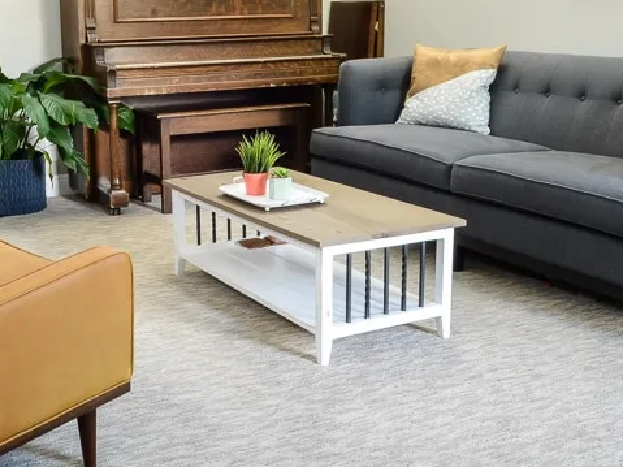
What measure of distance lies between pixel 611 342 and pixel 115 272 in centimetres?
173

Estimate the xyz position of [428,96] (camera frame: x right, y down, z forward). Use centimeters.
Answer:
(54, -64, 442)

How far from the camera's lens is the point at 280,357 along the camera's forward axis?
2920 millimetres

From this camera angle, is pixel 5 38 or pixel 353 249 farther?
pixel 5 38

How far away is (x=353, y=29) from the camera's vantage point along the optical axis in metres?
5.76

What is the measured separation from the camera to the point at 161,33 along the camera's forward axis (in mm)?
4997

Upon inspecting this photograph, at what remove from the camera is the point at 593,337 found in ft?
10.3

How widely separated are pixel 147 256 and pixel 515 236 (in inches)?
60.6

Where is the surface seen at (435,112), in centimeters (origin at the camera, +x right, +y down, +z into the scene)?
(57, -56, 438)

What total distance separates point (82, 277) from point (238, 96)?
367 cm

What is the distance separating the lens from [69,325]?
1.97 m

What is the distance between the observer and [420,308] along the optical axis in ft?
9.91

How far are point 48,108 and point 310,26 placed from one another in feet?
5.52

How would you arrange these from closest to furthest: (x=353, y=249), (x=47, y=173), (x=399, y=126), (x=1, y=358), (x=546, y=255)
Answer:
(x=1, y=358)
(x=353, y=249)
(x=546, y=255)
(x=399, y=126)
(x=47, y=173)

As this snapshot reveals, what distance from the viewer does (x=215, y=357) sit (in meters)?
2.93

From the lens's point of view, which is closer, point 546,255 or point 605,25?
point 546,255

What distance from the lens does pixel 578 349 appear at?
3.02 m

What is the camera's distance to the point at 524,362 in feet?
9.55

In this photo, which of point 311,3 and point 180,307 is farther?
point 311,3

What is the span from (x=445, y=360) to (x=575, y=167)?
0.95 metres

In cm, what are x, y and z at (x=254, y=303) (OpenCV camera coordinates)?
(-21, 25, 343)

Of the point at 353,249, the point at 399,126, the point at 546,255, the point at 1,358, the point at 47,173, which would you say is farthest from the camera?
the point at 47,173

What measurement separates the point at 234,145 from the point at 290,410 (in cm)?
300
